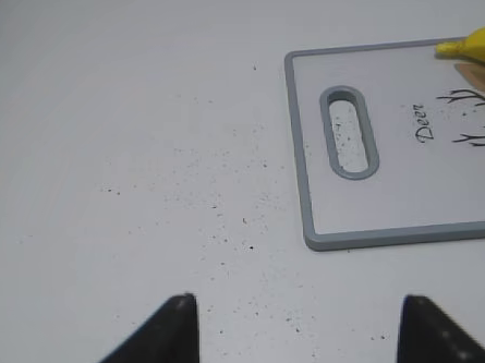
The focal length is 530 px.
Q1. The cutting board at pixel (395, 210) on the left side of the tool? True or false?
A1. False

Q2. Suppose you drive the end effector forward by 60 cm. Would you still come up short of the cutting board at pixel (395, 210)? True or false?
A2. False

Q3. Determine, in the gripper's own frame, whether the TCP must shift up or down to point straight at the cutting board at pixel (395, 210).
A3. Down

